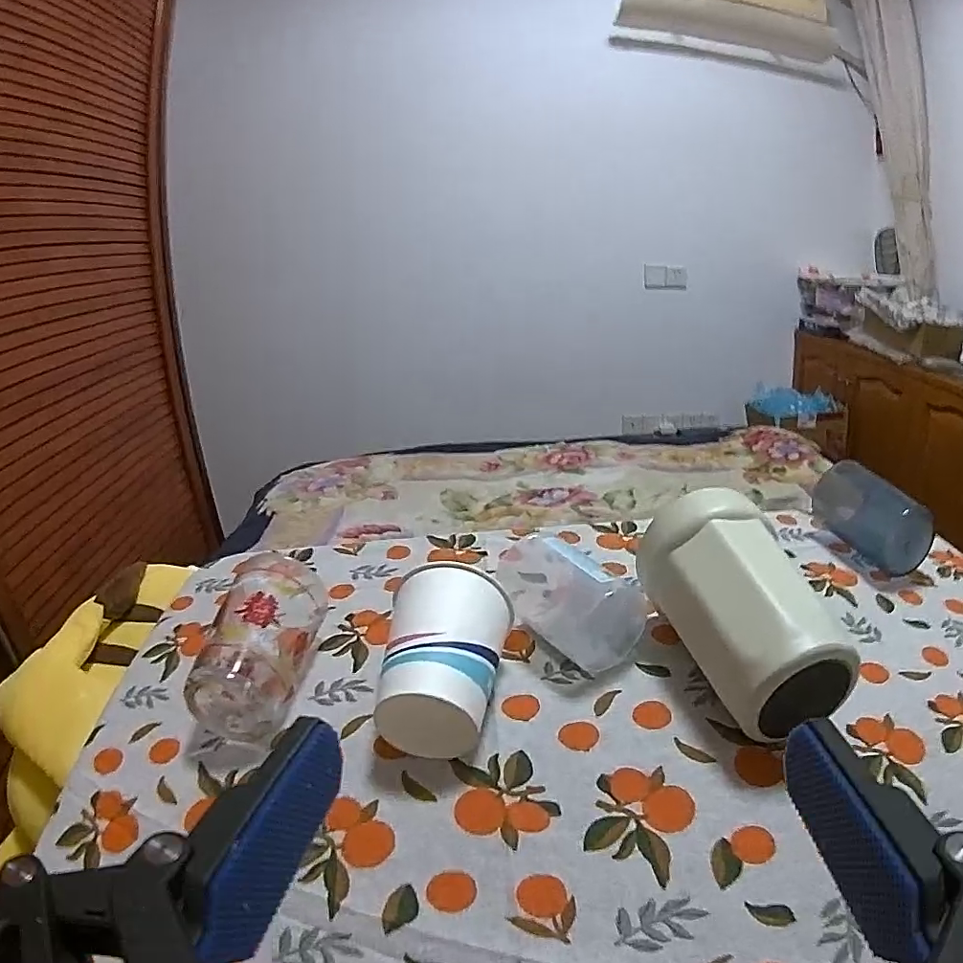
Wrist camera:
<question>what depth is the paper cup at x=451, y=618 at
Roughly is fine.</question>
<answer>Approx. 283 mm.</answer>
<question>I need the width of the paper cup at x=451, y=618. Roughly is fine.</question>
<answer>Approx. 54 mm.</answer>
